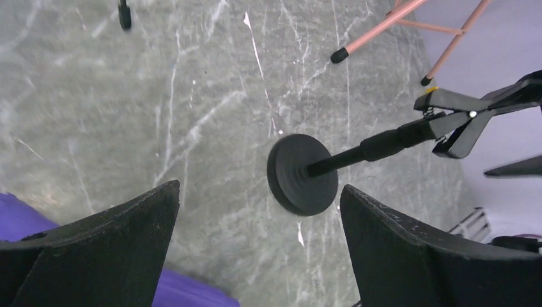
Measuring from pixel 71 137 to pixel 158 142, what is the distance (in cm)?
7.2

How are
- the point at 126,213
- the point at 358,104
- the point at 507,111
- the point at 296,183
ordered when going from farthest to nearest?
the point at 358,104 > the point at 296,183 > the point at 507,111 > the point at 126,213

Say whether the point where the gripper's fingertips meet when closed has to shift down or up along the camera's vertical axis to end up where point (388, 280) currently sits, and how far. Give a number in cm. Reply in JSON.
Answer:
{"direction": "down", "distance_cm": 2.3}

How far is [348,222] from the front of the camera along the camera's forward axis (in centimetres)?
13.0

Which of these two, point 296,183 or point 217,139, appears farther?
point 296,183

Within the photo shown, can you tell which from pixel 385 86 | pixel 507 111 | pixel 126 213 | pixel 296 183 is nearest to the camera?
pixel 126 213

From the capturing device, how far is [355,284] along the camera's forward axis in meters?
0.39

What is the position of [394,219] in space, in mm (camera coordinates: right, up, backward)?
(42, -22, -94)

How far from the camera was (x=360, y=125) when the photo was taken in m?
0.49

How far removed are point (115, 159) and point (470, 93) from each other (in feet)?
2.74

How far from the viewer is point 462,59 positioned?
2.370 feet

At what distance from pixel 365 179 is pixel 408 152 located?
0.17 metres

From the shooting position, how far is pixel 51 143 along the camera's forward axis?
8.82 inches

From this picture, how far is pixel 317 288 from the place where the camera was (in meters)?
0.35

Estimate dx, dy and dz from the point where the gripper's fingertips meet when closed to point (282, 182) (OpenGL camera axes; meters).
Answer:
(0.021, -0.016, -0.190)

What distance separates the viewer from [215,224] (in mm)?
292

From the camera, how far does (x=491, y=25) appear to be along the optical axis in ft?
2.20

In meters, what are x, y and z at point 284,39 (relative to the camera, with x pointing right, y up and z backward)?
(0.021, 0.177, -0.421)

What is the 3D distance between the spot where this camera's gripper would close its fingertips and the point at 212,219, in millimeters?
160

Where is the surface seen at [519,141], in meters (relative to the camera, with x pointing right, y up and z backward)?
(0.598, 0.034, -0.654)

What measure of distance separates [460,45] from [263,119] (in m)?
0.67

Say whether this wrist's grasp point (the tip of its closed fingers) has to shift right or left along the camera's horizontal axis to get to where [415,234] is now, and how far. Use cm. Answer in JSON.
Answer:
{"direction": "right", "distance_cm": 4.8}

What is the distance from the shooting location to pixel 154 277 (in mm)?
119

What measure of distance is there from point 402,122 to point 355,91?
0.15 meters

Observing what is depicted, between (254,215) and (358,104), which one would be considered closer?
(254,215)

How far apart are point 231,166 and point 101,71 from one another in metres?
0.16

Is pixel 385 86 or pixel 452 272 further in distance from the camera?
pixel 385 86
